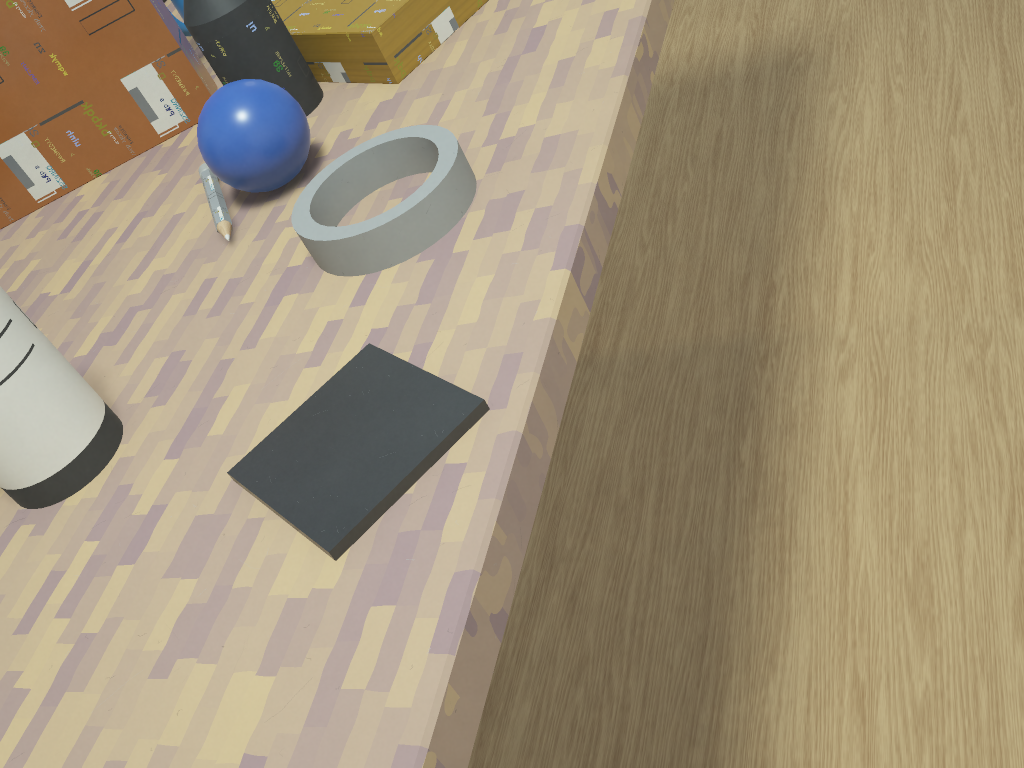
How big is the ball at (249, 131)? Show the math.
Actual size ≈ 6.4 cm
Endpoints: (212, 95), (294, 176)
Apparent size = √((294 - 212)² + (176 - 95)²) = 115 px
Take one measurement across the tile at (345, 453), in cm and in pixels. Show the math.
Actual size ≈ 8.7 cm
Endpoints: (280, 517), (428, 372)
Apparent size = √((428 - 280)² + (517 - 372)²) = 207 px
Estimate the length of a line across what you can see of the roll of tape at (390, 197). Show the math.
Actual size ≈ 9.4 cm
Endpoints: (305, 245), (465, 157)
Apparent size = √((465 - 305)² + (245 - 157)²) = 183 px
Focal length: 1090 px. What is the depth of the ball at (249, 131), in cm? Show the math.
Depth = focal length × actual size / apparent size = 1090 × 6.4 / 115 = 60.7 cm
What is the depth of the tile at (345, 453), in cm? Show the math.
Depth = focal length × actual size / apparent size = 1090 × 8.7 / 207 = 45.8 cm
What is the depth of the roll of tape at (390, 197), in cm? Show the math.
Depth = focal length × actual size / apparent size = 1090 × 9.4 / 183 = 56.0 cm
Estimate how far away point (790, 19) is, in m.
2.42
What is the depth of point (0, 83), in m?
0.76
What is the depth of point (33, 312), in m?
0.69
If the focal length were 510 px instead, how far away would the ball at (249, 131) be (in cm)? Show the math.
Depth = focal length × actual size / apparent size = 510 × 6.4 / 115 = 28.4 cm
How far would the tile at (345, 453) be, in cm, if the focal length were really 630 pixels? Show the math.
Depth = focal length × actual size / apparent size = 630 × 8.7 / 207 = 26.5 cm
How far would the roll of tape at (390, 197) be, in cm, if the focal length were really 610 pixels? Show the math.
Depth = focal length × actual size / apparent size = 610 × 9.4 / 183 = 31.3 cm
